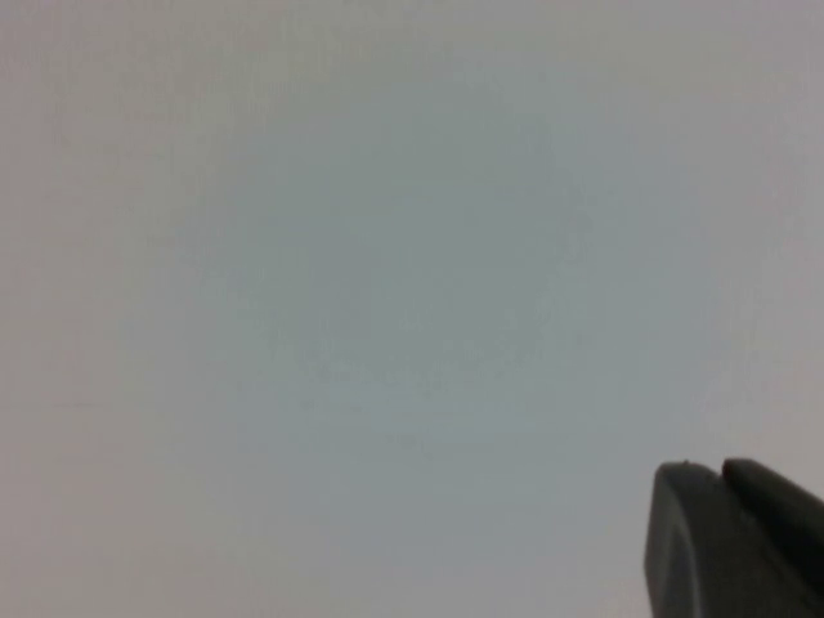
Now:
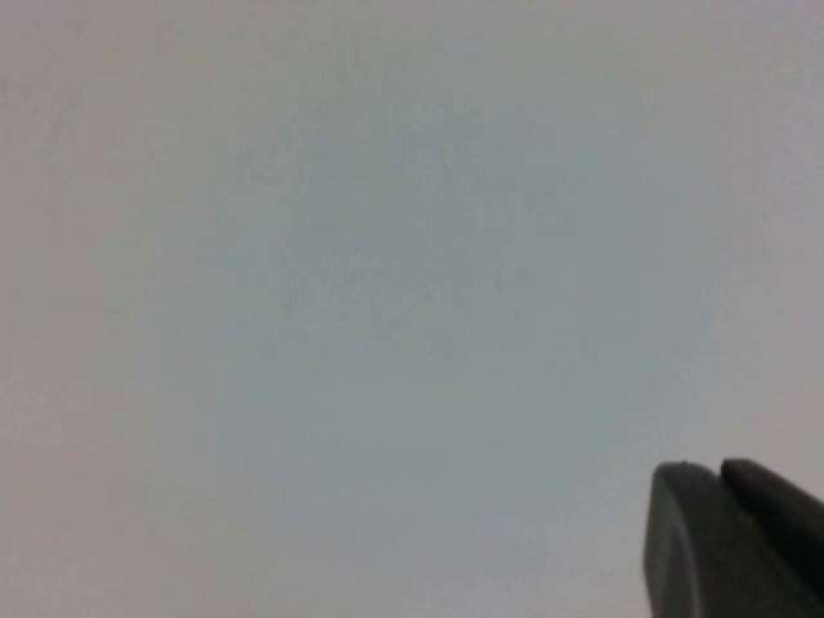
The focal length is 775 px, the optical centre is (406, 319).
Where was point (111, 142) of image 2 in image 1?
[25, 259]
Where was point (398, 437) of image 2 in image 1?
[379, 478]
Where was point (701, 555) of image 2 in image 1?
on the gripper
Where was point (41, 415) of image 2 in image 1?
[35, 520]
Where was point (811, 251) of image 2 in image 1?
[753, 232]
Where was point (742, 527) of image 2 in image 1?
on the gripper
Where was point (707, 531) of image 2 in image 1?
on the gripper
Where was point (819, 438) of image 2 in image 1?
[787, 404]
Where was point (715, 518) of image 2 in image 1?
on the gripper
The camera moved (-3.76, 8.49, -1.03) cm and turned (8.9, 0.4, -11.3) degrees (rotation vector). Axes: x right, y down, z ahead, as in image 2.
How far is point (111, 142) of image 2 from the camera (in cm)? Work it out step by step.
Match in image 1: (25, 259)
Lens distortion: small
Without the rotation = (25, 259) rotated by (-8.9, -0.4, 11.3) degrees = (28, 305)
Parallax in y = 305 - 142 = 163 px
Pixels from centre = 305 - 319 = -14 px
Depth = (focal length * move down - pixels from centre * move ahead) / parallax = (775 * 8.49 - (-14) * (-1.03)) / 163 = (6579.75 - 14.42) / 163 = 6565.33 / 163 = 40.3 cm
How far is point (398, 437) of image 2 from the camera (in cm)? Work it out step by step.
Match in image 1: (379, 478)
Lens distortion: small
Without the rotation = (379, 478) rotated by (-8.9, -0.4, 11.3) degrees = (328, 598)
Parallax in y = 598 - 437 = 161 px
Pixels from centre = 598 - 319 = 279 px
Depth = (focal length * move down - pixels from centre * move ahead) / parallax = (775 * 8.49 - 279 * (-1.03)) / 161 = (6579.75 - (-287.37)) / 161 = 6867.12 / 161 = 42.7 cm
